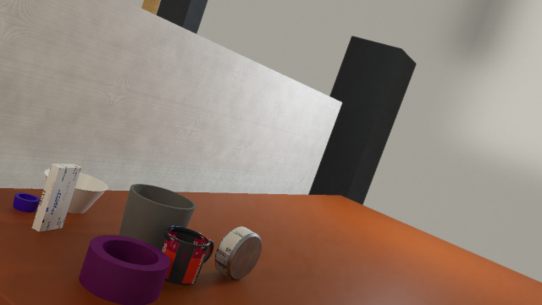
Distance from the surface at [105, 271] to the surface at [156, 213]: 6.8 inches
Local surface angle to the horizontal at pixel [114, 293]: 90°
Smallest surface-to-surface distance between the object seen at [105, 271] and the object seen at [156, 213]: 2.4 inches
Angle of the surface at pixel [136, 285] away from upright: 0°
